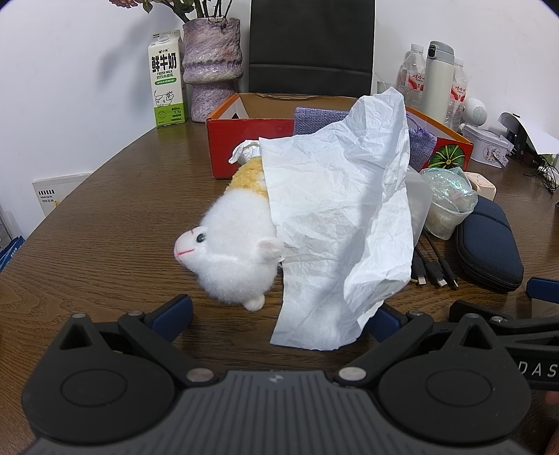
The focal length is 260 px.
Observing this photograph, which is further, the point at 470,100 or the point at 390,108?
the point at 470,100

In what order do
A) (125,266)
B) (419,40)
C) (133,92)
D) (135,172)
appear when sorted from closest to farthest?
(125,266), (135,172), (419,40), (133,92)

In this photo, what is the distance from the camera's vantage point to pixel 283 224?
144 mm

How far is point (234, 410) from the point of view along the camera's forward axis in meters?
0.046

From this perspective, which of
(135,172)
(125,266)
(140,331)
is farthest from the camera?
(135,172)

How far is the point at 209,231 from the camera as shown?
0.138 m

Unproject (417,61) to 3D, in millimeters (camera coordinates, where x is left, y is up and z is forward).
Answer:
(-324, 404, 449)

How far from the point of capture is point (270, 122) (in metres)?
0.241

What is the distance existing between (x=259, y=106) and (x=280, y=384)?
46.0 cm

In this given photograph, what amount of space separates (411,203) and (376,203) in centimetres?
5.0

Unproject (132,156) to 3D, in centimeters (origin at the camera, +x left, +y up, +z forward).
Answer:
(24.3, 12.9, 37.0)

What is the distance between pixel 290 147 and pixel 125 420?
17.5cm

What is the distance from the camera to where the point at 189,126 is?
1.619 feet

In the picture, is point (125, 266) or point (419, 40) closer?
point (125, 266)

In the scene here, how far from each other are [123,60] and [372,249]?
30.06 inches

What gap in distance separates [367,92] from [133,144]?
471mm

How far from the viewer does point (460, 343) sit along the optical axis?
0.210 feet

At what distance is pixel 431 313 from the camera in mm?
145

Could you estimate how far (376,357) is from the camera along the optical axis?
6.6cm

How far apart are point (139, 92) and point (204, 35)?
291 millimetres

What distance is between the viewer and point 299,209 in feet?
0.477

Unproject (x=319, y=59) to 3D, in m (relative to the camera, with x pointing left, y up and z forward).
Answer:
(-0.079, 0.343, 0.426)

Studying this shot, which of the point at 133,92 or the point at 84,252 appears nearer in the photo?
the point at 84,252
